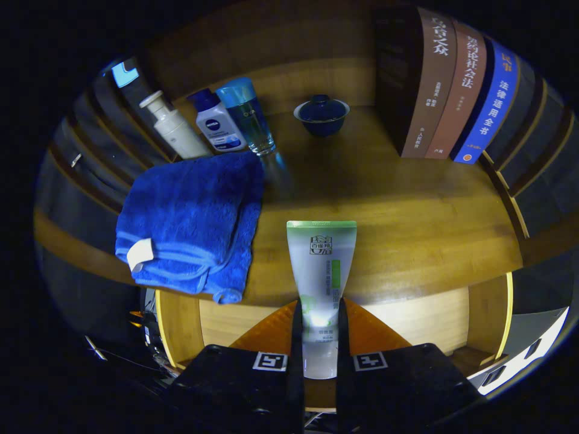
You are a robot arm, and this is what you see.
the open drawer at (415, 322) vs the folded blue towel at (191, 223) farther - the open drawer
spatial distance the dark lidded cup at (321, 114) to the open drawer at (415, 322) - 364mm
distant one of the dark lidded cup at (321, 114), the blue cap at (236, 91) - the dark lidded cup
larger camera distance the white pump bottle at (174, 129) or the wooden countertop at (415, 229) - the white pump bottle
